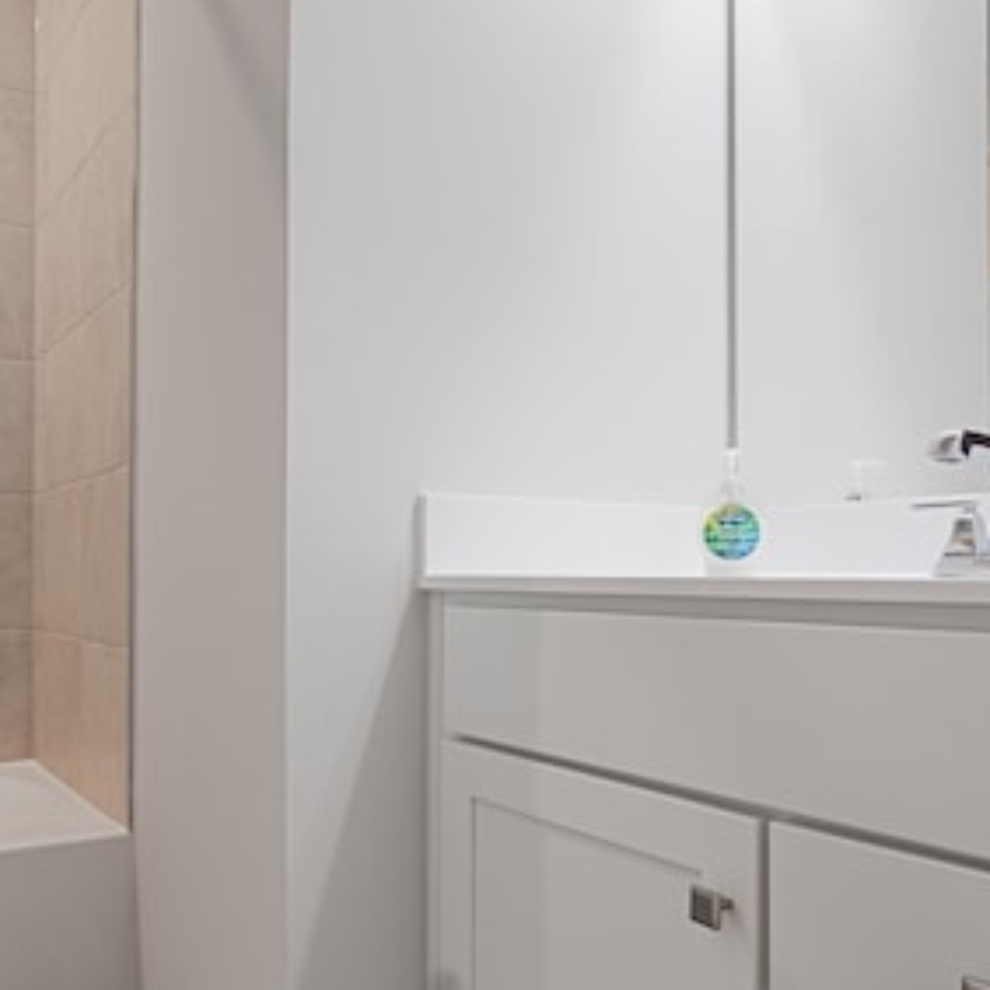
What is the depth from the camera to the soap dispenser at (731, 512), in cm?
150.8
